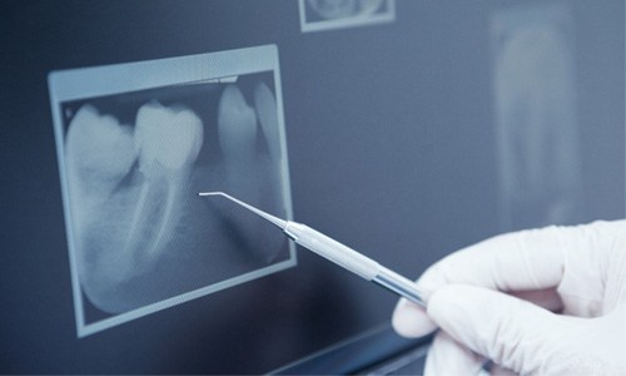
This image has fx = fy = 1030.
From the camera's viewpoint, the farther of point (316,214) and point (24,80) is point (316,214).
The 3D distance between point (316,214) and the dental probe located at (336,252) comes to 2.5 centimetres.
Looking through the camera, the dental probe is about 35.4 centimetres away.
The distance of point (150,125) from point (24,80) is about 4.3 centimetres.
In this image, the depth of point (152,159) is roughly 33.1 centimetres.
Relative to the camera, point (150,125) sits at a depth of 33.0 centimetres.
